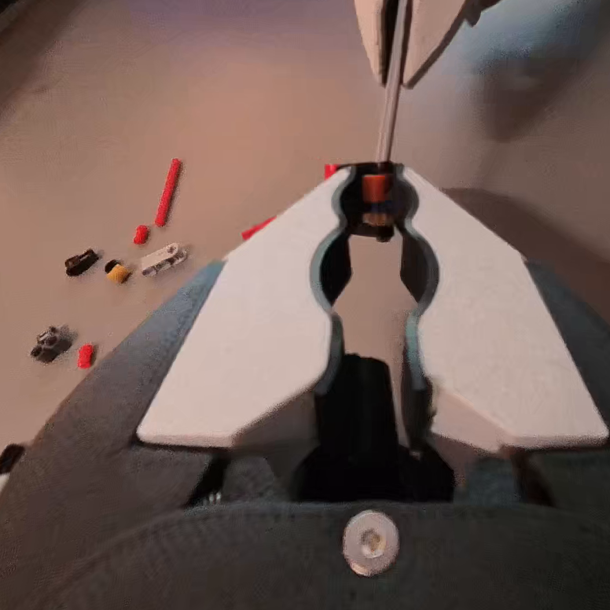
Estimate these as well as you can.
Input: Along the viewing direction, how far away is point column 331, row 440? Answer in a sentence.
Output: The depth of point column 331, row 440 is 17.6 cm.
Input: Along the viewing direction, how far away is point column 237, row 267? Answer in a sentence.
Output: The depth of point column 237, row 267 is 9.6 cm.
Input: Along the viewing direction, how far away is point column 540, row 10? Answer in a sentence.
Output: The depth of point column 540, row 10 is 22.9 cm.
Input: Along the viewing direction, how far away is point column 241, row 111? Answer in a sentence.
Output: The depth of point column 241, row 111 is 28.9 cm.
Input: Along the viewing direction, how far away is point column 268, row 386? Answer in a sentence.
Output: The depth of point column 268, row 386 is 7.5 cm.
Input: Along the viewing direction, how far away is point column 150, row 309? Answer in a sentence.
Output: The depth of point column 150, row 309 is 24.7 cm.
